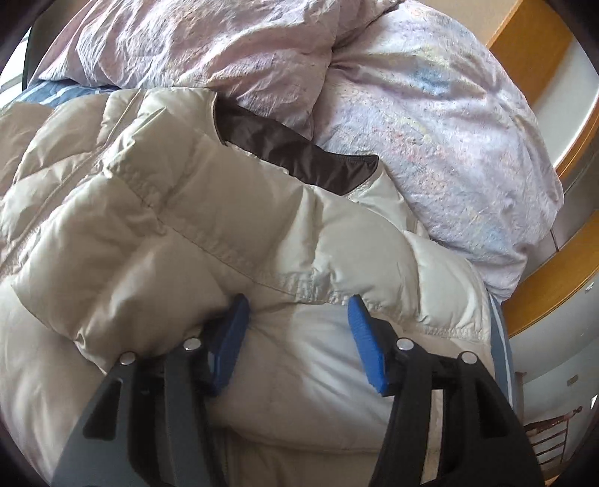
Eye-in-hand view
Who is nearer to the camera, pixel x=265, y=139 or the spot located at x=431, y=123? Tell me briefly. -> Closer: pixel x=265, y=139
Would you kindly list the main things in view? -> A puffy beige jacket with a dark collar, pale patterned bedding, curved wooden trim, part of a wooden chair and a gripper are in view.
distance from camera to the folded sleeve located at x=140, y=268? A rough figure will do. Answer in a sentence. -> It's 7 cm away.
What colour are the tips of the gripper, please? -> Blue
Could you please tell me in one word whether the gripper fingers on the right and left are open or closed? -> Open
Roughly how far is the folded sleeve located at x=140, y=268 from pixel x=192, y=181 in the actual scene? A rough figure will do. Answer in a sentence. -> The distance is about 6 cm.
